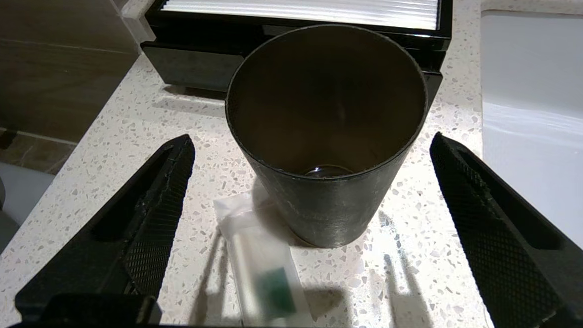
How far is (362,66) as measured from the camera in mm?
146

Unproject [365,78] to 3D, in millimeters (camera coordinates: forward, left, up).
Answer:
(150, -34, 39)

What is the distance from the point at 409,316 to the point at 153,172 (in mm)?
157

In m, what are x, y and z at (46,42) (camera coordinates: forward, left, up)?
(0.344, 0.264, 0.131)

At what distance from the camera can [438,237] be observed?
19.9cm

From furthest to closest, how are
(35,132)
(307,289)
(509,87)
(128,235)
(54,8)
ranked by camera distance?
(35,132) → (509,87) → (54,8) → (307,289) → (128,235)

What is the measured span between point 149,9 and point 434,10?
0.197 metres

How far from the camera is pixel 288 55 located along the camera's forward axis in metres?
0.146

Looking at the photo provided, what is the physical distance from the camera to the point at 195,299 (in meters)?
0.195

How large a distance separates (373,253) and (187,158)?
13.5 cm

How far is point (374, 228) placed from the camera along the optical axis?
0.206 metres

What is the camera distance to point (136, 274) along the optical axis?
0.240 feet

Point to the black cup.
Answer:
(326, 133)

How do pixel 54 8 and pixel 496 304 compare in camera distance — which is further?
pixel 54 8

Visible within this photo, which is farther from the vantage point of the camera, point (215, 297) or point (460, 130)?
point (460, 130)

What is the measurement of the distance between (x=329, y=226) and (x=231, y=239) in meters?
0.076

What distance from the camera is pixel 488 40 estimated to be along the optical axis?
327 mm

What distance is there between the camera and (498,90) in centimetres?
36.9
